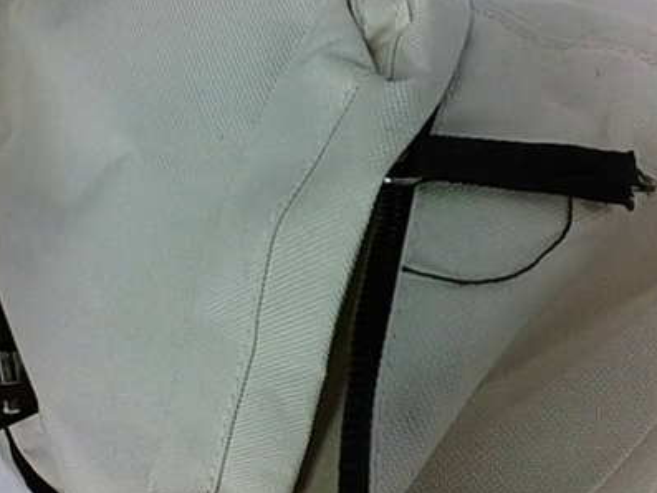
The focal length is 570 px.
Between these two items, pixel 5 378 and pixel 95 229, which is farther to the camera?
pixel 5 378

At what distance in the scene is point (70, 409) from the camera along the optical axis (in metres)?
0.170

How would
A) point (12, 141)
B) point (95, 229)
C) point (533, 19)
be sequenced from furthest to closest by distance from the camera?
point (533, 19)
point (12, 141)
point (95, 229)

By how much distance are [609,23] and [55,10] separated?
0.856ft

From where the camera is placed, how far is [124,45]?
174mm

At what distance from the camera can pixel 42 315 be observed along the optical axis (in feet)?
0.596

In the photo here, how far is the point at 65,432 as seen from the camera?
0.170 meters

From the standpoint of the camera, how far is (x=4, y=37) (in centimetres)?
19.5

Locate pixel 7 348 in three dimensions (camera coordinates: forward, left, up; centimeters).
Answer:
(21.8, 13.9, -4.4)

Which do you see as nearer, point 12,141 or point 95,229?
point 95,229

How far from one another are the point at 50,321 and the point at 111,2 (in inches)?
4.45

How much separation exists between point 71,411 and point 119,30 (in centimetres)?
12.7

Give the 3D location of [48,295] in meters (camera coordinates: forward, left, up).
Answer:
(0.180, 0.096, -0.017)

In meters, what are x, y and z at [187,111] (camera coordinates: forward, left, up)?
(0.163, 0.042, 0.040)

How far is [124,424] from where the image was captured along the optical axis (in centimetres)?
15.9

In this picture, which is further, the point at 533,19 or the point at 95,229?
the point at 533,19

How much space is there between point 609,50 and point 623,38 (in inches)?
0.63

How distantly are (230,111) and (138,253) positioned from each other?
0.165ft

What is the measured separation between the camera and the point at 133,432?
0.157 m

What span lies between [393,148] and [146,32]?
0.321 ft

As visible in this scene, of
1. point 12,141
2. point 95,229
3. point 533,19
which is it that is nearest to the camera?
point 95,229

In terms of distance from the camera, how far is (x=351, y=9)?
149 millimetres

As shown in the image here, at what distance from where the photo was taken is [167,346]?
15.9 centimetres
